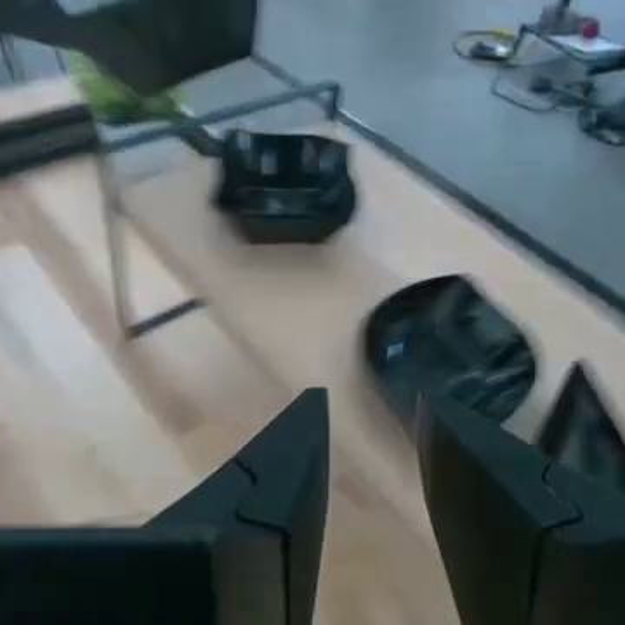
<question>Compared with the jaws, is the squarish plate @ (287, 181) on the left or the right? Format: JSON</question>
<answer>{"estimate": "left"}</answer>
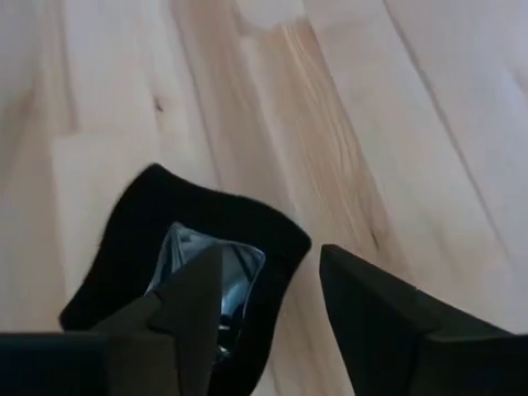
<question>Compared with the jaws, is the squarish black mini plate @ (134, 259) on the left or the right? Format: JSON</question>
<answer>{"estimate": "left"}</answer>
